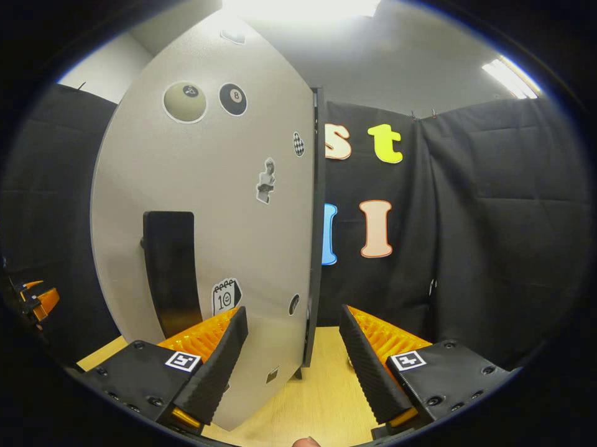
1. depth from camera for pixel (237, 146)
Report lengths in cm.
17.6 cm.
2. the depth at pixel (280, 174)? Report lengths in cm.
25.4 cm.
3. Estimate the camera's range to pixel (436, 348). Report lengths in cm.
6.1 cm.
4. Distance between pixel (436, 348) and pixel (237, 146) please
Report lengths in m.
0.233 m.
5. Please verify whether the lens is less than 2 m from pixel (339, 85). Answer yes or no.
Yes.
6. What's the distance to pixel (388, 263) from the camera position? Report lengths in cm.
83.8 cm.
